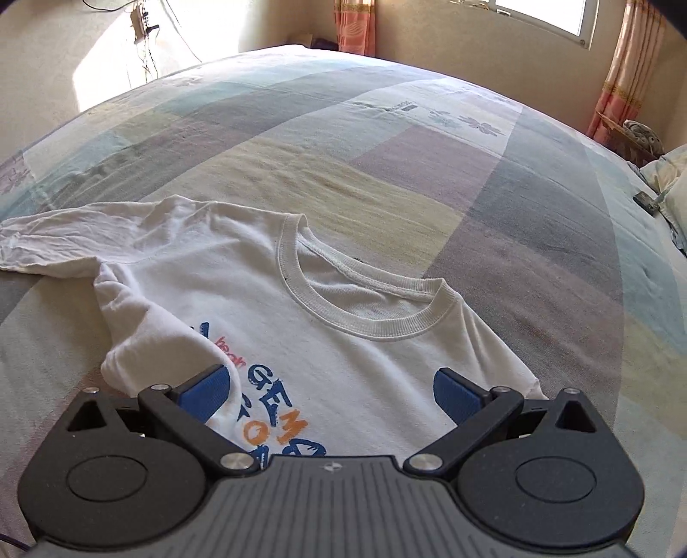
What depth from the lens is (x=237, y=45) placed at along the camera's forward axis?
1605 mm

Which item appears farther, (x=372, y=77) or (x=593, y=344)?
(x=372, y=77)

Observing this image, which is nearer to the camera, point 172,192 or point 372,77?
point 172,192

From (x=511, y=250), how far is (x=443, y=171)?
0.554ft

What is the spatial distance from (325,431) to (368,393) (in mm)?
41

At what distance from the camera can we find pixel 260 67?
0.85 metres

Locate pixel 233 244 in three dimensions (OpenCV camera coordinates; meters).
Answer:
(-0.097, -0.050, 0.299)

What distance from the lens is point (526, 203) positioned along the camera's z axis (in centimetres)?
38.4

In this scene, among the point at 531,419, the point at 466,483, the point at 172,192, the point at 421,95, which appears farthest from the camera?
the point at 421,95

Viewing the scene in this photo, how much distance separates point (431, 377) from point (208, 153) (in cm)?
43.3

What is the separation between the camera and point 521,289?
0.28m

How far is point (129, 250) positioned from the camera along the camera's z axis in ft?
0.95

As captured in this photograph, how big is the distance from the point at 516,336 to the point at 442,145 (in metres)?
0.38

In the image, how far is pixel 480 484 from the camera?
0.05 meters

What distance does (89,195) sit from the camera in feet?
1.20

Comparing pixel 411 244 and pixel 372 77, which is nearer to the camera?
pixel 411 244

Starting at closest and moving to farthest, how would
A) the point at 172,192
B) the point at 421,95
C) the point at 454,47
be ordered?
1. the point at 172,192
2. the point at 421,95
3. the point at 454,47

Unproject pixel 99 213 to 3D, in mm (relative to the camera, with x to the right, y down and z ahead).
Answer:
(-304, -106, 325)

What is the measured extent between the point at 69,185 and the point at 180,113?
0.29 metres

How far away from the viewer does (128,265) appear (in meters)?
0.26

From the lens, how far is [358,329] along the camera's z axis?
249mm

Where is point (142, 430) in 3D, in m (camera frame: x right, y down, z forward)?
(-0.055, 0.039, 0.075)

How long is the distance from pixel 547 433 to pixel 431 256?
25.8 centimetres
